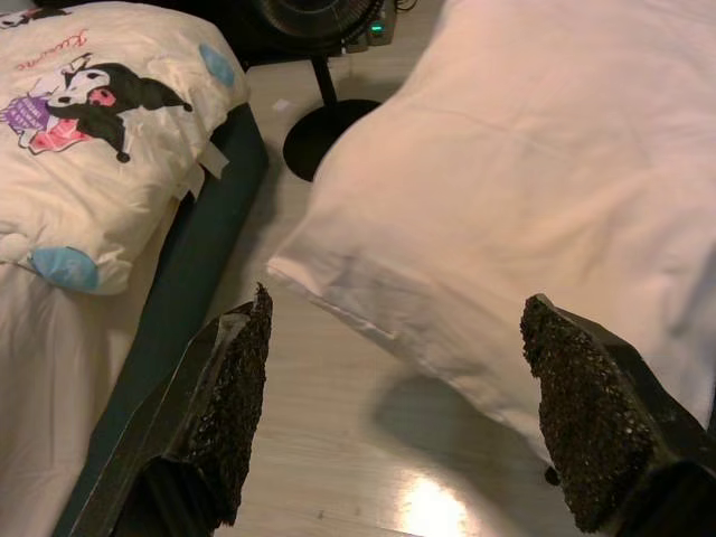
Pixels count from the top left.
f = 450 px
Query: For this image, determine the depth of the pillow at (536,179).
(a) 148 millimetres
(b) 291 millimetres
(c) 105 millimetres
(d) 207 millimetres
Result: b
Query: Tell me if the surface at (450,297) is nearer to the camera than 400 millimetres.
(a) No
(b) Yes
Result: b
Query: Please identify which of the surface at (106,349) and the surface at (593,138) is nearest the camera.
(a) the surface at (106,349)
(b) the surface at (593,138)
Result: b
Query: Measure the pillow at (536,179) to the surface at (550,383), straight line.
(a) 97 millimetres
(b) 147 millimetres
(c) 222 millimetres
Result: c
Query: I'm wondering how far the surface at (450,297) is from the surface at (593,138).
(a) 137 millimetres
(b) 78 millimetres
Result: a
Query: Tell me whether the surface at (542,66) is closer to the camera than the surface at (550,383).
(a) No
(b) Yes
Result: a
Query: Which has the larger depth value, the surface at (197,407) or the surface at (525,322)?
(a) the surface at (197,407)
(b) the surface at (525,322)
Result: b
